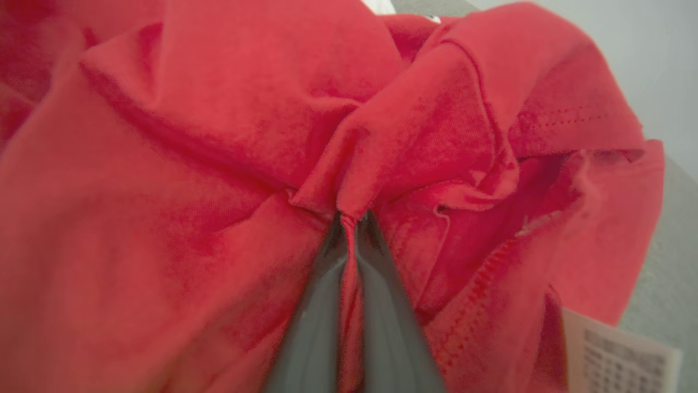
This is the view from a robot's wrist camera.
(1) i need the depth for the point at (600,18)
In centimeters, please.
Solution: about 23.6 cm
